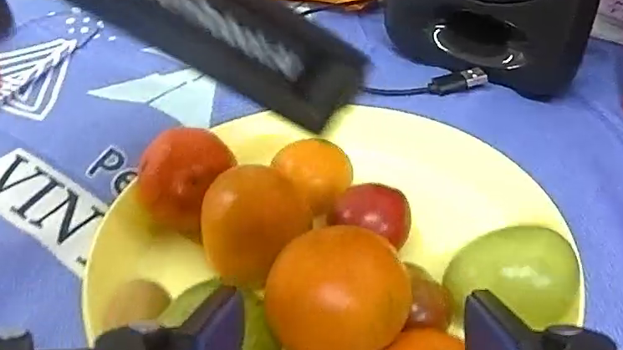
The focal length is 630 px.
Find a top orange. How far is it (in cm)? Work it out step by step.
Position in the image: (341, 295)
Endpoints: (276, 335), (397, 256)
Apparent size = √((397 - 276)² + (335 - 256)²) = 145 px
Actual size ≈ 4.3 cm
Depth = focal length · actual size / apparent size = 630 · 4.3 / 145 = 18.7 cm
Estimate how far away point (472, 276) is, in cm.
20.9
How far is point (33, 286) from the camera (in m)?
0.22
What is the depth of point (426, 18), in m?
0.36
